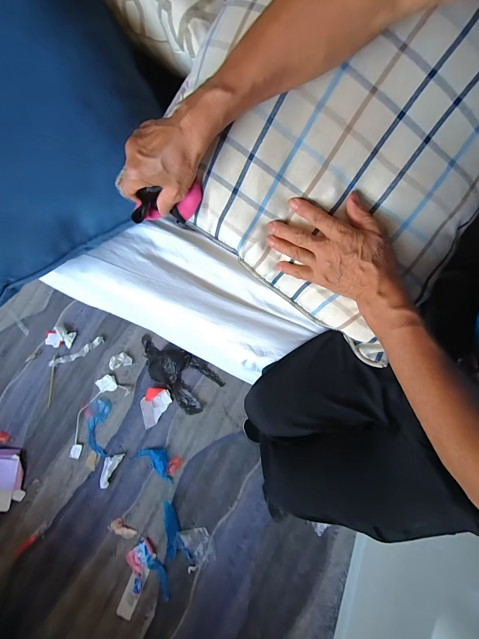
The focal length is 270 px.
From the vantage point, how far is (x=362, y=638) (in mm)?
733

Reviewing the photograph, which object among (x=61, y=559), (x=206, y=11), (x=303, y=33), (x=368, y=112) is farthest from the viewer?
(x=61, y=559)

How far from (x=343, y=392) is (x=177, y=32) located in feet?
1.91

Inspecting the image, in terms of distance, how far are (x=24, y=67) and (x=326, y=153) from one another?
1.426ft

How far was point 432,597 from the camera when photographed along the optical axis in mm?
807

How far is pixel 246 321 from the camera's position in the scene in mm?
453

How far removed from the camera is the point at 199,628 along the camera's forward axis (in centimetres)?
74.4

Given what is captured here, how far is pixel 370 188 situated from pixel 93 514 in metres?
1.10

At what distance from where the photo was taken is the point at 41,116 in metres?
0.39

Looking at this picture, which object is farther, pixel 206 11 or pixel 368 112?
pixel 206 11

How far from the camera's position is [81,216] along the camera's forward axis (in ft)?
1.40

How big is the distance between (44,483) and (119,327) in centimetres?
53.4

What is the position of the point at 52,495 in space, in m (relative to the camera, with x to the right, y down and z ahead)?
(-0.585, 0.551, 0.836)

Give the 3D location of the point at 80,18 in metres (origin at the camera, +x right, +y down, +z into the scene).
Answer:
(-0.232, -0.437, 0.388)

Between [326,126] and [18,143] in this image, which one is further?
[18,143]

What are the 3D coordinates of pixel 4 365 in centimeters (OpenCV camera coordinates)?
(-81.8, 16.1, 92.8)

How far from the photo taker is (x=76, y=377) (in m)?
0.93

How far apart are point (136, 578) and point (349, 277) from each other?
39.69 inches

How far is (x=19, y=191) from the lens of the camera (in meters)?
0.40

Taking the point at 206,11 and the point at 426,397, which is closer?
the point at 426,397

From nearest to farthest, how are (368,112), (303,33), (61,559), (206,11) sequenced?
(303,33)
(368,112)
(206,11)
(61,559)

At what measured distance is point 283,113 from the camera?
0.32 meters

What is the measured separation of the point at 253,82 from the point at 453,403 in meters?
0.35
